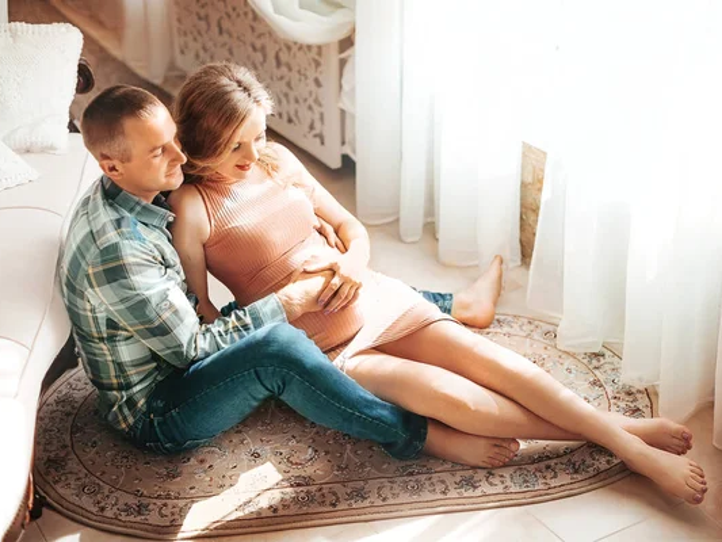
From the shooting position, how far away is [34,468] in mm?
2038

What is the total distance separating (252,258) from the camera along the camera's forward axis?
202 centimetres

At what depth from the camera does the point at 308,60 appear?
336 centimetres

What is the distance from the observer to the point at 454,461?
6.60ft

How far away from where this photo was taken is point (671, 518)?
6.15ft

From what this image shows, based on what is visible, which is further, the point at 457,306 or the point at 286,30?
the point at 286,30

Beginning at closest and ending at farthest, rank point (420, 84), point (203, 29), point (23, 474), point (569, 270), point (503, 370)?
1. point (23, 474)
2. point (503, 370)
3. point (569, 270)
4. point (420, 84)
5. point (203, 29)

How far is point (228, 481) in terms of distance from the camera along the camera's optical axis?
2.00 meters

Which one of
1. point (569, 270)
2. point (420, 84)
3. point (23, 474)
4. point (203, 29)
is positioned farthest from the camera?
point (203, 29)

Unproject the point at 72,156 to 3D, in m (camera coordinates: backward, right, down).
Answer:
(-2.58, -0.81, -0.32)

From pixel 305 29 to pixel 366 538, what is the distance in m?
1.86

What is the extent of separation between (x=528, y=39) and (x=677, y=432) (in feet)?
3.77

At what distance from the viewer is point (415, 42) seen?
283 centimetres

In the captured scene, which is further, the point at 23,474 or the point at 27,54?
the point at 27,54

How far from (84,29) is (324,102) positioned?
1.70m

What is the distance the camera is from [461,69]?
265 centimetres

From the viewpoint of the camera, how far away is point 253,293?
6.74ft

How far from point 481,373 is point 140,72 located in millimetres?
2830

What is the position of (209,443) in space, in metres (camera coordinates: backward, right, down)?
(-2.12, -0.35, 0.40)

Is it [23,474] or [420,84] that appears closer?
[23,474]

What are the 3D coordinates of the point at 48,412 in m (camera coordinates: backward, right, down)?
(-2.24, -0.76, 0.35)

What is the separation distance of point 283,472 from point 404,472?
0.88 ft

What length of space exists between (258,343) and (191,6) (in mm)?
2715
